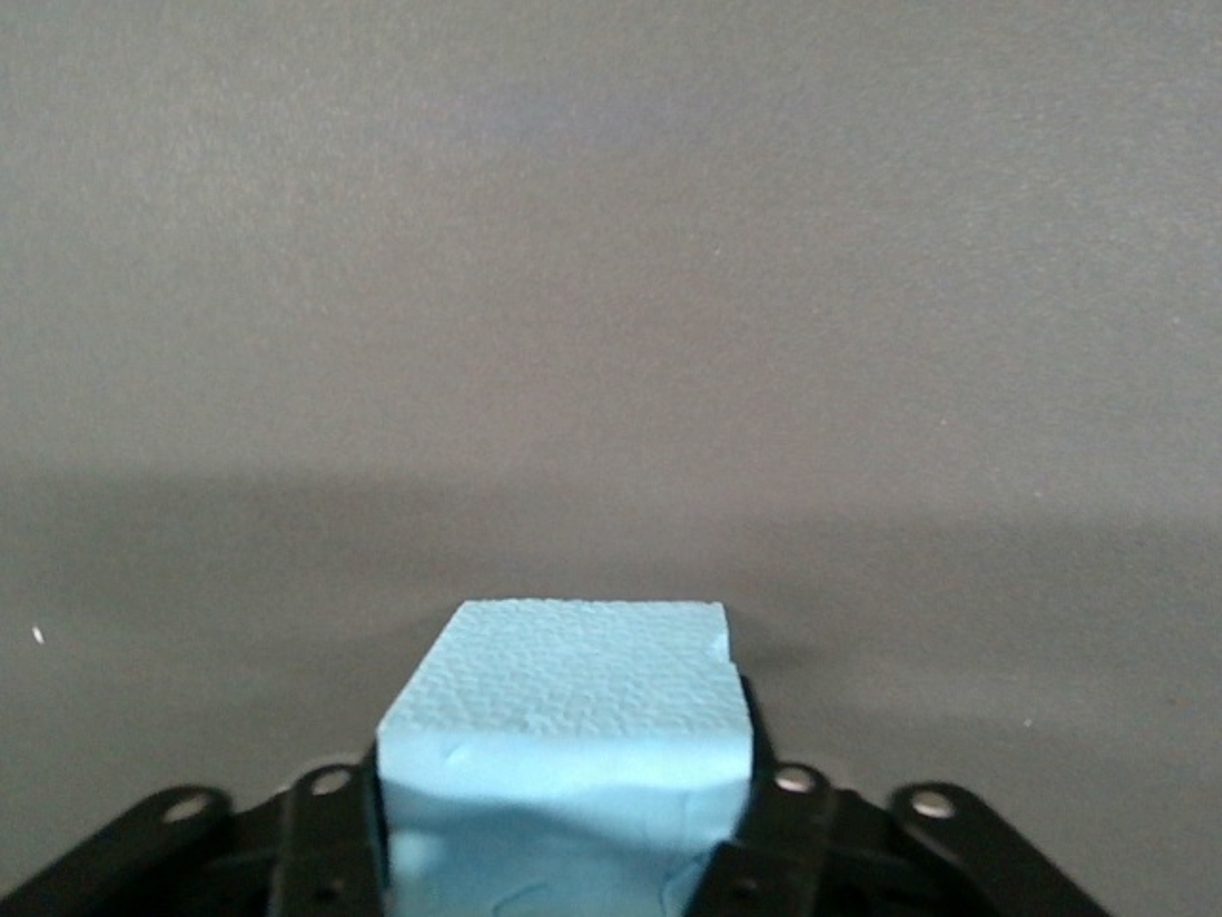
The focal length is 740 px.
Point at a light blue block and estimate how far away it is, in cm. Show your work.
Location: (566, 740)
Opposite edges: (379, 758), (751, 758)
Span in pixels = 751 − 379 = 372 px
True span ≈ 5.6 cm
Distance = focal length × true span / span in pixels = 740 × 5.6 / 372 = 11.1 cm
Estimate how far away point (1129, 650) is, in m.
0.16
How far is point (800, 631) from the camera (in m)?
0.17
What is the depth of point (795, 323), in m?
0.16
